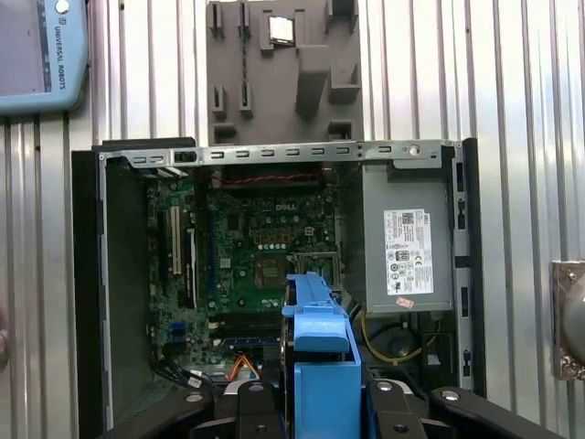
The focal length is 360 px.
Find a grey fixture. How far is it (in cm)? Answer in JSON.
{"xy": [284, 64], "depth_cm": 48.7}
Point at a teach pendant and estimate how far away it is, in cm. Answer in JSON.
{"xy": [41, 55], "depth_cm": 46.1}
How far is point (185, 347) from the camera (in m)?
0.46
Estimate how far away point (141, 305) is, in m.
0.43
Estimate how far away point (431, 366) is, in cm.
33.4
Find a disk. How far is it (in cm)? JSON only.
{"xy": [320, 347], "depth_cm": 12.2}
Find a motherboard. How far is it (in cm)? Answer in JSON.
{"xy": [266, 238], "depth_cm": 47.1}
